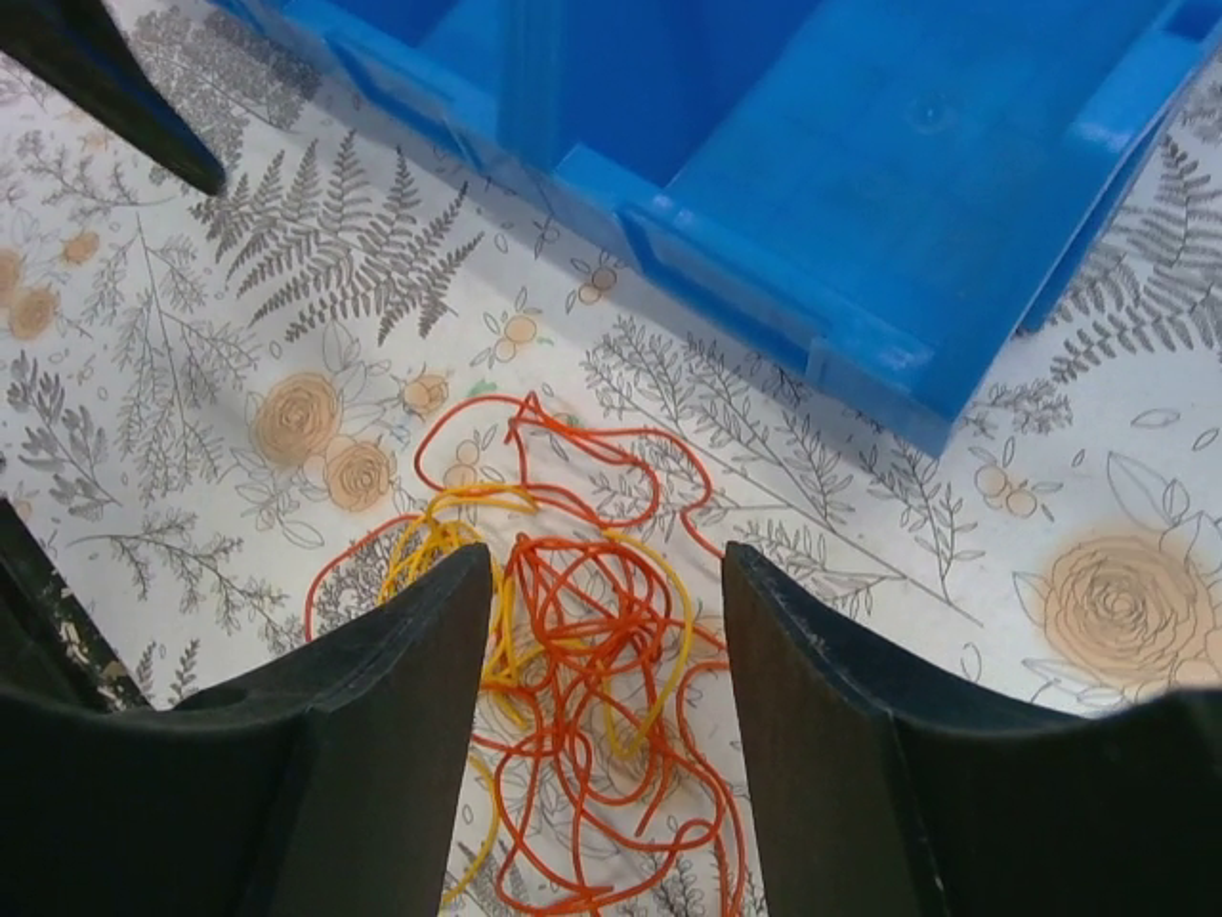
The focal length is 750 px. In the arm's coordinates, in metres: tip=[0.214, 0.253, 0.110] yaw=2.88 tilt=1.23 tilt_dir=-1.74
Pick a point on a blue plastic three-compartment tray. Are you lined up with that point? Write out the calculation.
Blue plastic three-compartment tray: pixel (875, 186)
Where the gripper would land, going straight down: (686, 627)
Offset right in the image ≈ 0.072 m
Offset up in the image ≈ 0.149 m
Image right, in the arm's axes = (cos(yaw), sin(yaw)) = (cos(2.88), sin(2.88)) = (-0.966, 0.259)
Image up, in the arm's axes = (-sin(yaw), cos(yaw)) = (-0.259, -0.966)
Move = offset right × image right + offset up × image up = 0.072 × (-0.966, 0.259) + 0.149 × (-0.259, -0.966) = (-0.108, -0.125) m
New position = tip + move = (0.214, 0.253) + (-0.108, -0.125) = (0.106, 0.128) m
Distance to move = √((-0.108)² + (-0.125)²) = 0.165 m
Lined up (within 0.02 m)? 0.165 ≥ 0.02, so no
